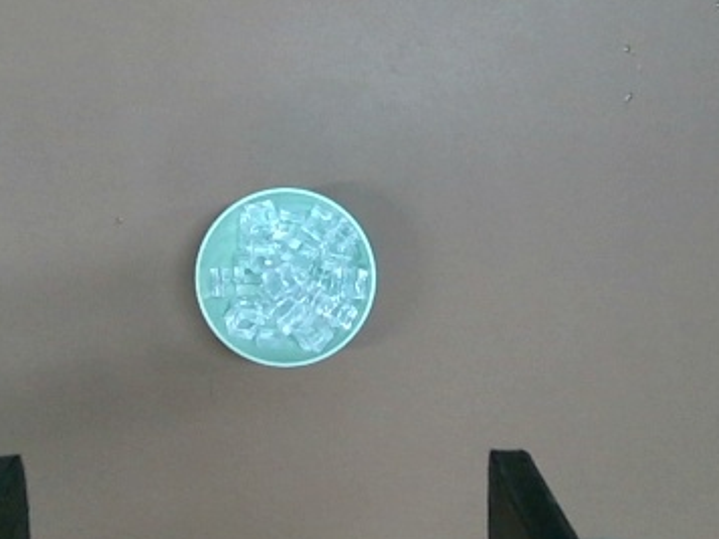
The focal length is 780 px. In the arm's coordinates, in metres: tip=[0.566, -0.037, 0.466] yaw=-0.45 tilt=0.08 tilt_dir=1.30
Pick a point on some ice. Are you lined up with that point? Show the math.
Ice: pixel (289, 275)
Going straight down, the gripper lands at: (298, 239)
Gap right in the picture ≈ -0.007 m
Gap up in the picture ≈ -0.027 m
Picture right, in the arm's axes = (cos(yaw), sin(yaw)) = (cos(-0.45), sin(-0.45)) = (0.900, -0.435)
Picture up, in the arm's axes = (-sin(yaw), cos(yaw)) = (0.435, 0.900)
Move = gap right × picture right + gap up × picture up = -0.007 × (0.900, -0.435) + (-0.027) × (0.435, 0.900) = (-0.018, -0.021) m
Target = tip + move = (0.566, -0.037) + (-0.018, -0.021) = (0.548, -0.058) m
Length of the move = √((-0.018)² + (-0.021)²) = 0.028 m
Lined up (within 0.02 m)? 0.028 ≥ 0.02, so no
